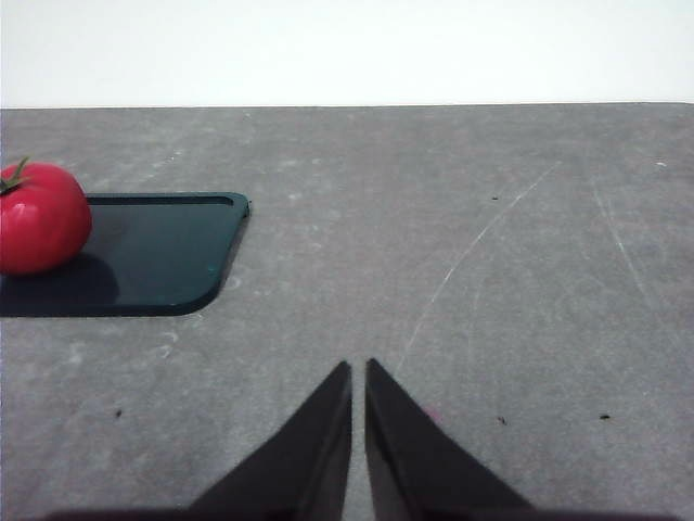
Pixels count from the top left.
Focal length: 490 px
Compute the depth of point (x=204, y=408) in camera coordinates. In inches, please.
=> 10.0 inches.
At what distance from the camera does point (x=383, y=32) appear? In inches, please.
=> 25.1 inches.
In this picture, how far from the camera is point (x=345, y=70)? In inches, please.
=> 26.0 inches.
